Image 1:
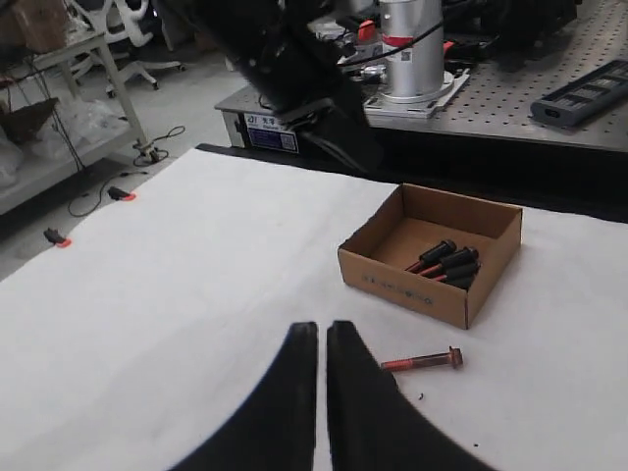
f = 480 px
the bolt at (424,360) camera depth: 17.4 inches.
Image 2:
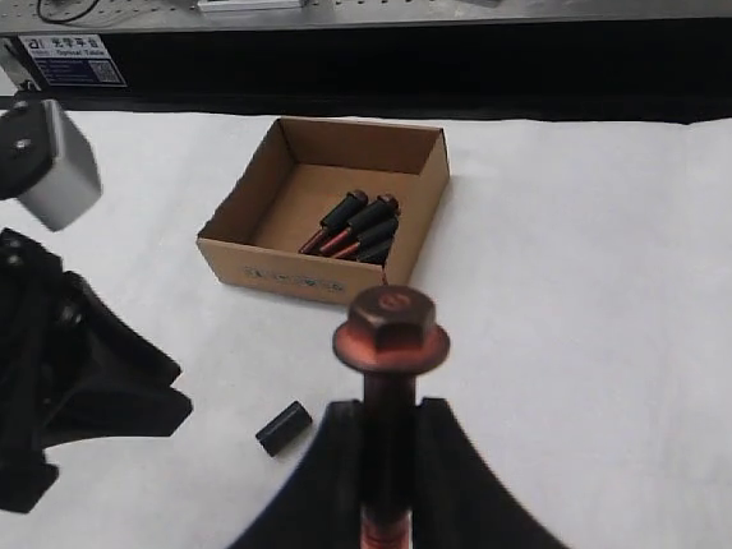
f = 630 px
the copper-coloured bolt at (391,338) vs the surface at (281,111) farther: The surface at (281,111).
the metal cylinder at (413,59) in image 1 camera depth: 28.4 inches.
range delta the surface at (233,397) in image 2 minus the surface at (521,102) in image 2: -5.9 inches.
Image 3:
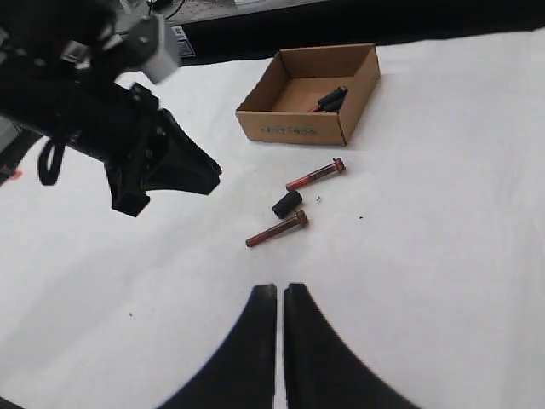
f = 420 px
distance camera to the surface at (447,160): 18.0 inches.
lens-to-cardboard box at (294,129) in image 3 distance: 21.2 inches.
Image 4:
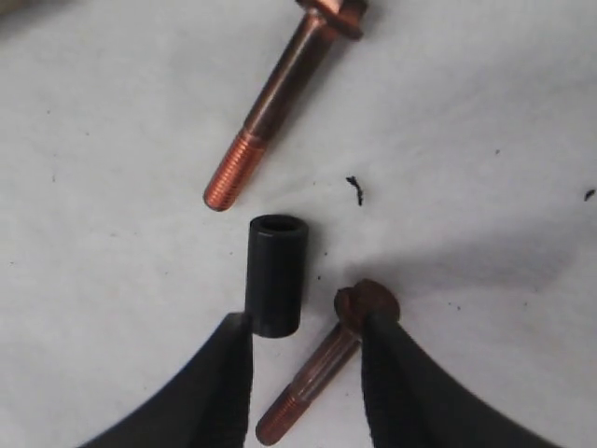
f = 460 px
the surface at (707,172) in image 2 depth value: 18.6 inches.
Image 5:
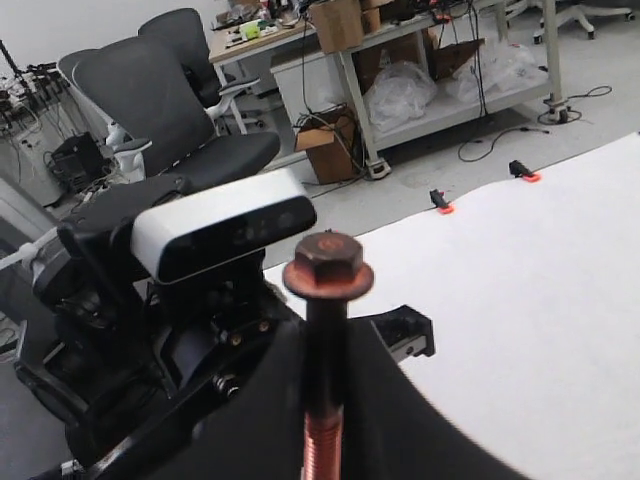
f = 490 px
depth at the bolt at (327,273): 3.9 inches.
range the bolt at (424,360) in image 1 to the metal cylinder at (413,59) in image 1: 18.2 inches.
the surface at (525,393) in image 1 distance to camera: 16.1 inches.
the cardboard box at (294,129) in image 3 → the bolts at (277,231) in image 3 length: 5.8 inches.
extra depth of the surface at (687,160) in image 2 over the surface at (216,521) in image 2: 4.0 inches.
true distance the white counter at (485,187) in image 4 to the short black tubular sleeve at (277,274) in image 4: 2.5 inches.
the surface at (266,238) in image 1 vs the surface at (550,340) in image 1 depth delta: 8.2 inches.
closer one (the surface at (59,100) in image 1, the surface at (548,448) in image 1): The surface at (548,448) in image 1.
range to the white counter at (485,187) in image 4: 5.0 inches.
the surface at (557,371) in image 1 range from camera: 16.5 inches.
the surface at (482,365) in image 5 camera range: 17.5 inches.
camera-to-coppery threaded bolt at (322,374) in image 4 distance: 5.8 inches.
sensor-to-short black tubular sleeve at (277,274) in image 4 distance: 5.4 inches.
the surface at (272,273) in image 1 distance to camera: 23.5 inches.
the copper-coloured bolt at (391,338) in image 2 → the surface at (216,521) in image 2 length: 12.9 inches.
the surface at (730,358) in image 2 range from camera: 15.0 inches.
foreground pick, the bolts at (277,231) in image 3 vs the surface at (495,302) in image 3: The surface at (495,302) in image 3.
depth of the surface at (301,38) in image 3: 30.1 inches.
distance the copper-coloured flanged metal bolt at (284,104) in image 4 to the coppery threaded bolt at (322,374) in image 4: 3.4 inches.
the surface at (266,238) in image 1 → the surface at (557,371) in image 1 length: 14.9 inches.
